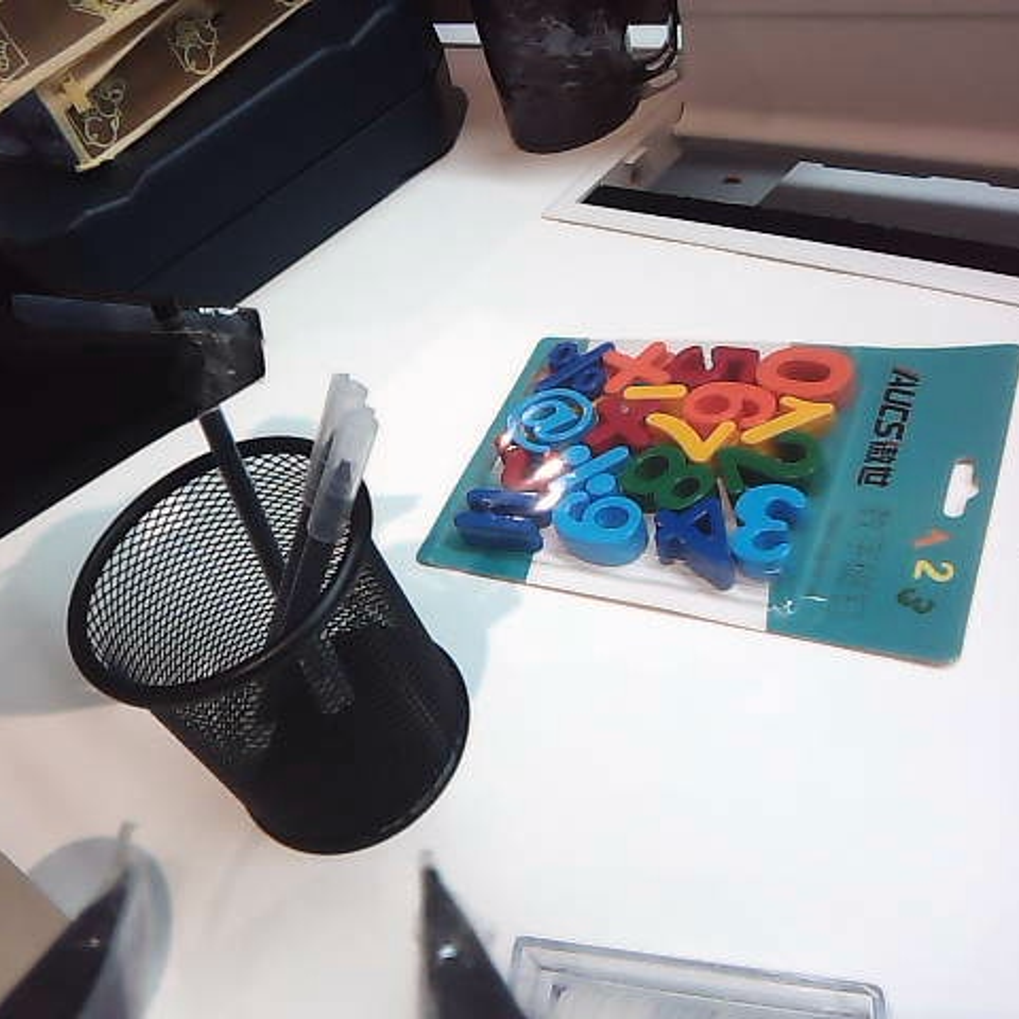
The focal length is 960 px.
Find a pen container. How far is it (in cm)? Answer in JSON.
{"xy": [327, 722], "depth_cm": 26.0}
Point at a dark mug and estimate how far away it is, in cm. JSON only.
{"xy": [570, 75], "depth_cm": 51.0}
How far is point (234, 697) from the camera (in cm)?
23.7
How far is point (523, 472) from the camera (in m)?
0.362
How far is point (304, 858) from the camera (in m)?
0.301
